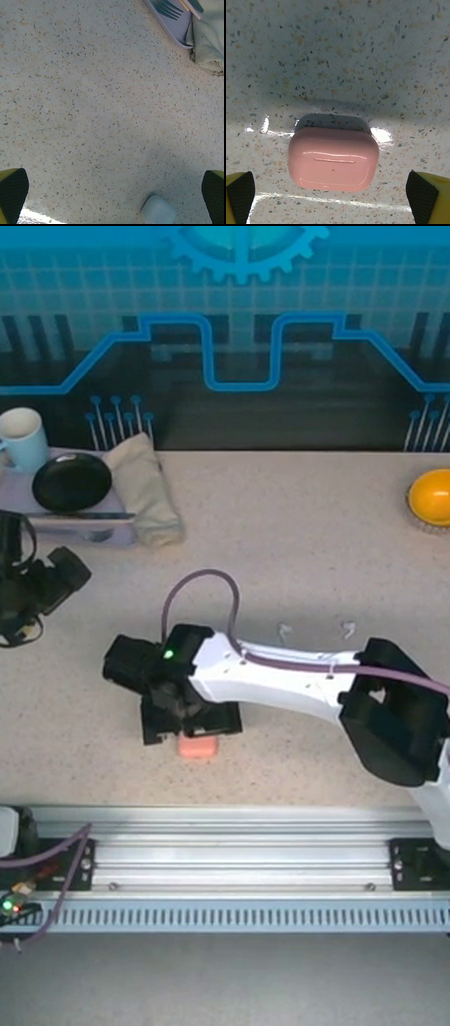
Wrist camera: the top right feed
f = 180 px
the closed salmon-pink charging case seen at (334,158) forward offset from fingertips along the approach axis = 2 cm
